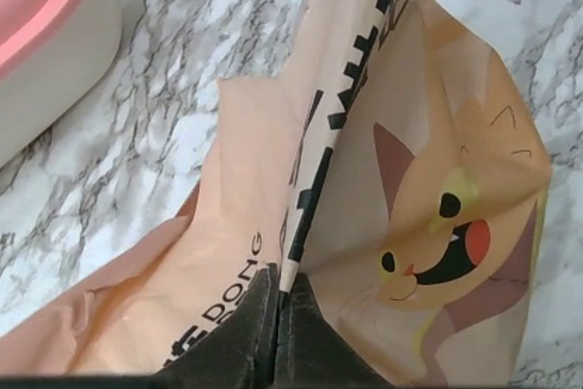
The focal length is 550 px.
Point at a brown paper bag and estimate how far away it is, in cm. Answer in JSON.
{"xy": [382, 169], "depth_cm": 15.5}
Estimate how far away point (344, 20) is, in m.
0.126
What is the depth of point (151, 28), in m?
0.387
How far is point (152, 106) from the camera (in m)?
0.369
